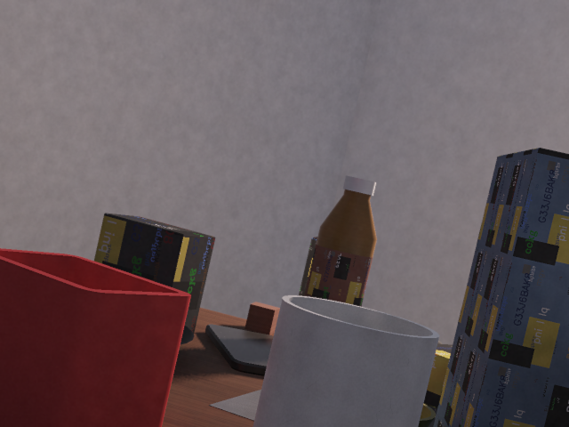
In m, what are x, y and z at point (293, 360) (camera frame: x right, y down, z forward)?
(0.004, 0.064, 0.415)

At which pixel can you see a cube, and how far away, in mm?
[262, 318], 981 mm

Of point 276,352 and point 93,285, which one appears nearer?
point 276,352

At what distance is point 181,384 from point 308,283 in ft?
0.867

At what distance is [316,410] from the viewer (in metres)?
0.407

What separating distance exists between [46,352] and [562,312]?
28.9 centimetres

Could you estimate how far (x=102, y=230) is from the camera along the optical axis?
859 millimetres

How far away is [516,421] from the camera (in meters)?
0.556

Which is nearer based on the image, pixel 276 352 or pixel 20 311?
pixel 276 352

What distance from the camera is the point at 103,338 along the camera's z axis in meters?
0.482

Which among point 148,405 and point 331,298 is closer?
point 148,405

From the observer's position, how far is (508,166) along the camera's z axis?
63.8cm

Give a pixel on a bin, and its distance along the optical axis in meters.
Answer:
(61,342), 0.476 meters

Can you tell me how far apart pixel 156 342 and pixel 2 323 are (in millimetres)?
82

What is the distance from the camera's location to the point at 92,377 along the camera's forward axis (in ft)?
1.581

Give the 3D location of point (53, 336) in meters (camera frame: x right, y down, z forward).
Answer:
(-0.116, 0.062, 0.480)

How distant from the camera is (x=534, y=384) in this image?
55.5 centimetres

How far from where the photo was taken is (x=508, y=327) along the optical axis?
1.822 ft

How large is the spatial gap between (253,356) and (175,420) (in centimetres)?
22.0
